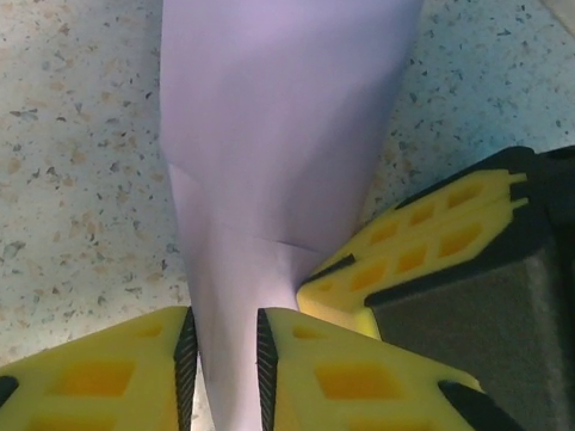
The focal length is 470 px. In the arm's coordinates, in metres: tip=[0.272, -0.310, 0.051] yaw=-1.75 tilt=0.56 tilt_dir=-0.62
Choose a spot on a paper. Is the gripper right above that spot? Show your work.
Paper: pixel (286, 77)
Where the gripper would land: (191, 283)
Error right in the picture ≈ 0.028 m
Error up in the picture ≈ 0.060 m
Picture right, in the arm's axes = (cos(yaw), sin(yaw)) = (cos(-1.75), sin(-1.75)) = (-0.178, -0.984)
Picture up, in the arm's axes = (-sin(yaw), cos(yaw)) = (0.984, -0.178)
Move = error right × picture right + error up × picture up = 0.028 × (-0.178, -0.984) + 0.060 × (0.984, -0.178) = (0.054, -0.038) m
Target = tip + move = (0.272, -0.310) + (0.054, -0.038) = (0.326, -0.348) m
Length of the move = √(0.054² + (-0.038)²) = 0.066 m
Lined up (within 0.02 m)? 0.066 ≥ 0.02, so no
